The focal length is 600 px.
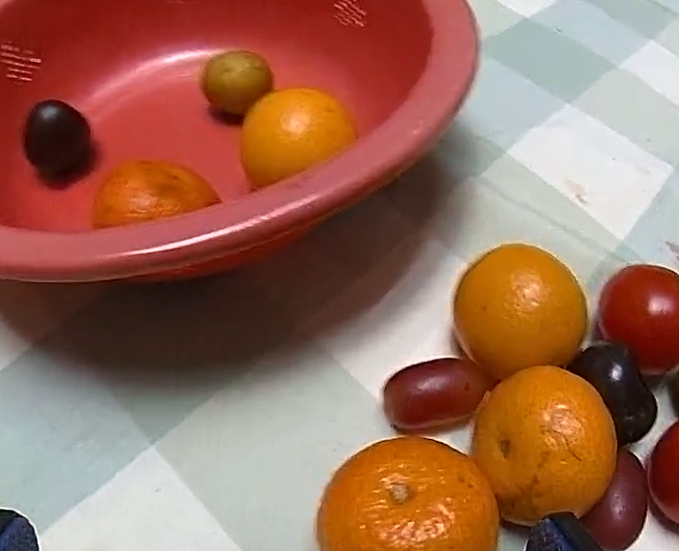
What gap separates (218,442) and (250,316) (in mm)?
40

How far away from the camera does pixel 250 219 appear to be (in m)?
0.122

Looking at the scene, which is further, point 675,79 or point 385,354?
point 675,79

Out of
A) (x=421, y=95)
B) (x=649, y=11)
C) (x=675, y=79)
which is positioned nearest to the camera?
(x=421, y=95)

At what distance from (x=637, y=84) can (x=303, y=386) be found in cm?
22.1

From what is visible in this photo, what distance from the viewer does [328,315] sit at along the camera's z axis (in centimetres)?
17.6

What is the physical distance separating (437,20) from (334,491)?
0.458ft

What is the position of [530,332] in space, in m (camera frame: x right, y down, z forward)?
(0.047, 0.013, 0.142)

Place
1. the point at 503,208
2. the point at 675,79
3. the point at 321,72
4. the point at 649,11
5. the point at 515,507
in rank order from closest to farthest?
the point at 515,507, the point at 503,208, the point at 321,72, the point at 675,79, the point at 649,11

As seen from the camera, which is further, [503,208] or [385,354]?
[503,208]

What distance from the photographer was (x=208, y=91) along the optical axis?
0.215 metres

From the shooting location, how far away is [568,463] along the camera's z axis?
119mm

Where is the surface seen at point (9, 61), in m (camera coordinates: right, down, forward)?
(-0.132, -0.092, 0.207)

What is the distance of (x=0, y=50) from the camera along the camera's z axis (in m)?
0.203

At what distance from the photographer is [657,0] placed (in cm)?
31.9

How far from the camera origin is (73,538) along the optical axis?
0.439ft

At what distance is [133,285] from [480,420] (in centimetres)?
11.3

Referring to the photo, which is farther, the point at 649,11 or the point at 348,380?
the point at 649,11

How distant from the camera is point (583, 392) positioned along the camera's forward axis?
127 millimetres

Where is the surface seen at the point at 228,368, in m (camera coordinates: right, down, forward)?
(-0.031, 0.026, 0.165)

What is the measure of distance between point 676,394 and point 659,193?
3.42 inches

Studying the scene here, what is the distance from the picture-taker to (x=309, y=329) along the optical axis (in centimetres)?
17.3

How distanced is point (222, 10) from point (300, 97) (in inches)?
3.95
